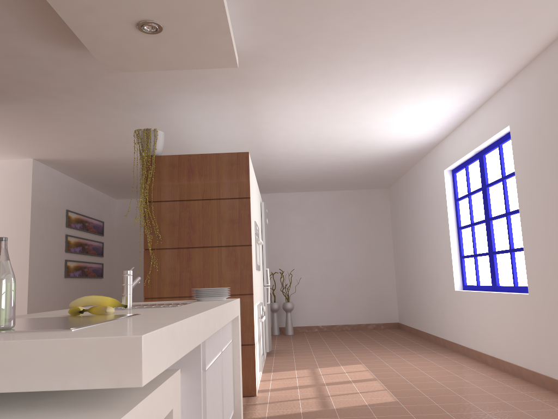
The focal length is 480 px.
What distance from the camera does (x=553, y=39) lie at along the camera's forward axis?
3389 millimetres

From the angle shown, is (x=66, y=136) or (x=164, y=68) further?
(x=66, y=136)

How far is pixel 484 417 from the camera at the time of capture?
304 centimetres

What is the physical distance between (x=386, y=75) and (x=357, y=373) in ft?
8.99

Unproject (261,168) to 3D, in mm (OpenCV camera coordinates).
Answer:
(-246, -581, 6920)

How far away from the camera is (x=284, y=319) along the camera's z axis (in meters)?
8.54

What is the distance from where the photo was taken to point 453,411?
3191 mm

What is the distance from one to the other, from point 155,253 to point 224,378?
5.86 ft

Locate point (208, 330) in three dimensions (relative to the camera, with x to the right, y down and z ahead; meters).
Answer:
(-0.26, 0.45, 1.80)

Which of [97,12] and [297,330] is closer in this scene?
[97,12]

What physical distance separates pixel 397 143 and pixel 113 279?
5.49m

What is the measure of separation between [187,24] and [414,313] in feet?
19.6

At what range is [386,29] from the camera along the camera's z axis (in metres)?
3.17

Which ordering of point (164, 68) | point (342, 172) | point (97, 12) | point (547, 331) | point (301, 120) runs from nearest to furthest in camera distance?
point (97, 12)
point (164, 68)
point (547, 331)
point (301, 120)
point (342, 172)

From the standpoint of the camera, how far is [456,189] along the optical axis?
575 cm

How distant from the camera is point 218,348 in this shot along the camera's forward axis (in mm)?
2294

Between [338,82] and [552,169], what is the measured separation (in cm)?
175

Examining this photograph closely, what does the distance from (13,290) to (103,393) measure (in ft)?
1.14

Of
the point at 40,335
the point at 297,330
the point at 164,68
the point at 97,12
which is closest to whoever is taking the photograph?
the point at 40,335

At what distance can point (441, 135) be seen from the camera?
18.4 feet

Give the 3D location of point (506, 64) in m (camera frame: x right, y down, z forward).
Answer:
(1.78, -1.13, 3.78)

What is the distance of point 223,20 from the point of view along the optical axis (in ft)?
8.93

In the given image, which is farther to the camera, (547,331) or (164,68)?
(547,331)
